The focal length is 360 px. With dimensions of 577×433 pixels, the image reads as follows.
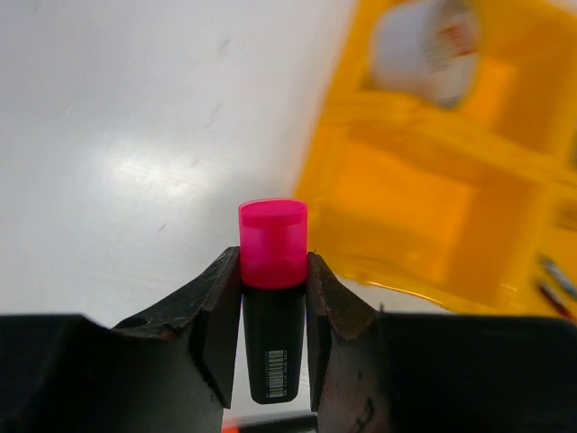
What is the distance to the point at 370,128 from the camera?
26.4cm

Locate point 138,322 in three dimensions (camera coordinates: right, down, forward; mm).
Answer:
(-32, 22, 74)

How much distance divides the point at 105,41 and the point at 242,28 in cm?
11.1

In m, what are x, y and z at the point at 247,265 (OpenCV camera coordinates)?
(-0.015, 0.017, 0.132)

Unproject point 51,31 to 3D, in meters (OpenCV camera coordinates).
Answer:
(-0.184, -0.147, 0.273)

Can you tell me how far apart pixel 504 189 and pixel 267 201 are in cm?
24.4

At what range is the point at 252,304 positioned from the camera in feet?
0.449

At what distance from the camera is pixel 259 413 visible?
0.315 m

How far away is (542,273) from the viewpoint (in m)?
0.356

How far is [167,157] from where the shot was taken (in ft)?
0.957

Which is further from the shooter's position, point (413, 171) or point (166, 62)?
point (413, 171)

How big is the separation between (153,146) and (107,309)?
5.48 inches

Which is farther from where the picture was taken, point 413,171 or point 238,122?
point 413,171

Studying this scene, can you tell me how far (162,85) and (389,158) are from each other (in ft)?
0.671

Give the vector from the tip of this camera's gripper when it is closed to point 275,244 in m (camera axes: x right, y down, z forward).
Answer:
(0.001, -0.008, -0.024)

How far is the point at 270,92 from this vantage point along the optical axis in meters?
0.305

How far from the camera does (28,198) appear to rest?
0.901 ft

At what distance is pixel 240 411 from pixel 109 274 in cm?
16.4

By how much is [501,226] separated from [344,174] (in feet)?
0.445

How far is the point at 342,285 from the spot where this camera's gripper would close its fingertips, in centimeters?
5.1

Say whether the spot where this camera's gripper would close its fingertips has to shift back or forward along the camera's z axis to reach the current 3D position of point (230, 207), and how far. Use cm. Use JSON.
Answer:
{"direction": "forward", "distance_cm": 15.3}

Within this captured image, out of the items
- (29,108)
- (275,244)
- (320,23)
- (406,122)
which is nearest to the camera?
(275,244)

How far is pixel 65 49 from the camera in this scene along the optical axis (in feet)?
0.901

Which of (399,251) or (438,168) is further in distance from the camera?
(399,251)

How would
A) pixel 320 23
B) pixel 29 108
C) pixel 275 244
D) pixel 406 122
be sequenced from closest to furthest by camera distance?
pixel 275 244, pixel 406 122, pixel 29 108, pixel 320 23

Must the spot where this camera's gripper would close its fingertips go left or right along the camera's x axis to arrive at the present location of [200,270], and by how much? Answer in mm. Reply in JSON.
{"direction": "left", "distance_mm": 69}

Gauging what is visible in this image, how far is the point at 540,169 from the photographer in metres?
0.265
